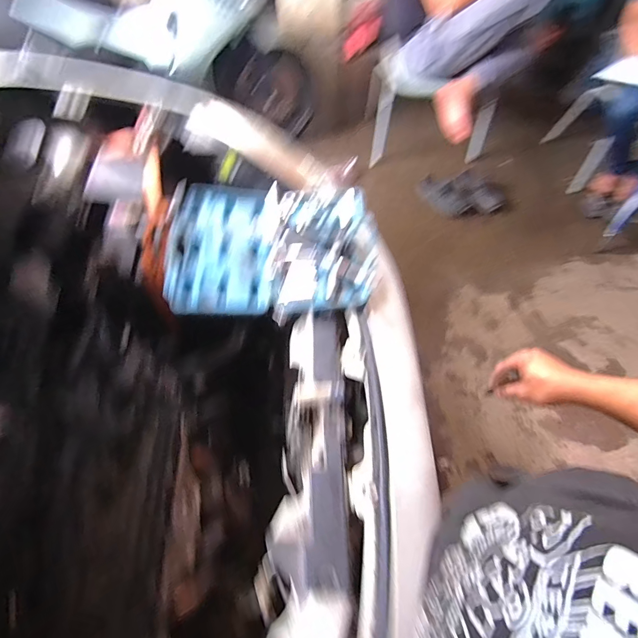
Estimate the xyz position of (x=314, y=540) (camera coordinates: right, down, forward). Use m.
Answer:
(-0.006, 0.319, 0.541)

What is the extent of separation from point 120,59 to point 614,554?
211.7cm

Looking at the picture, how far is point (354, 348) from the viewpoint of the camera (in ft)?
2.200

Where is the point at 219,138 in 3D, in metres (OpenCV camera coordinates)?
(-0.224, -0.409, 0.850)

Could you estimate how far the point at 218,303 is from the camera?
69.4 cm

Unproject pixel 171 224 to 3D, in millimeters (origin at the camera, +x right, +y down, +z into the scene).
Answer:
(-285, -184, 728)

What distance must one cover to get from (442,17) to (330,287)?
1.385 metres

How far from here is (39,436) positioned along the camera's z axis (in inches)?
22.34

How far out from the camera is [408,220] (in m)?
1.924

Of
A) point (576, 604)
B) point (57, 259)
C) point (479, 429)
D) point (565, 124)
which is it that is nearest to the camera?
point (576, 604)

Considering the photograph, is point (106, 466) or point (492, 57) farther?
point (492, 57)

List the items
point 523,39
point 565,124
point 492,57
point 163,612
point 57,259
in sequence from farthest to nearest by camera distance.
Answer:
1. point 565,124
2. point 523,39
3. point 492,57
4. point 57,259
5. point 163,612

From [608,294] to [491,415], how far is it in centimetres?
78.8

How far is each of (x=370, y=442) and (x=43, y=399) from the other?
0.509 metres

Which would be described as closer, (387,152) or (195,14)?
(195,14)

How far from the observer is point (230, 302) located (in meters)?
0.703

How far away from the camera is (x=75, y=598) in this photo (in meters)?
0.521

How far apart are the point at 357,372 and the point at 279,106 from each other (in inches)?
65.02

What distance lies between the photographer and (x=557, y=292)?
1582mm

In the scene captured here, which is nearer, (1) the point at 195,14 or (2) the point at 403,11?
(1) the point at 195,14

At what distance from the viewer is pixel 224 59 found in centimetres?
171.4

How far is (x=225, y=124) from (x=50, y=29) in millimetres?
1295

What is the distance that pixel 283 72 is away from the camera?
69.12 inches
